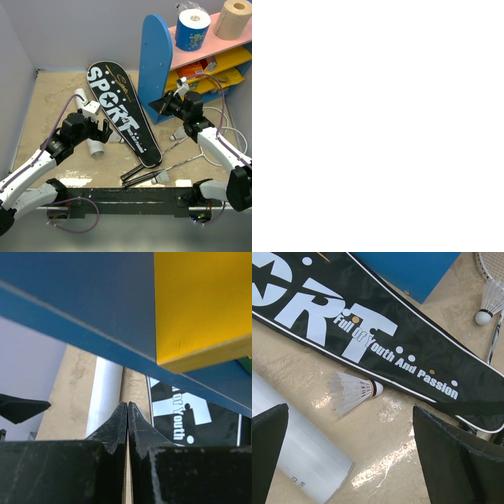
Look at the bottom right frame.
gap fingertips the bag at pixel (401, 340) (inches) = 9.1
the white shuttlecock at pixel (352, 392) distance to camera (inches) = 11.2
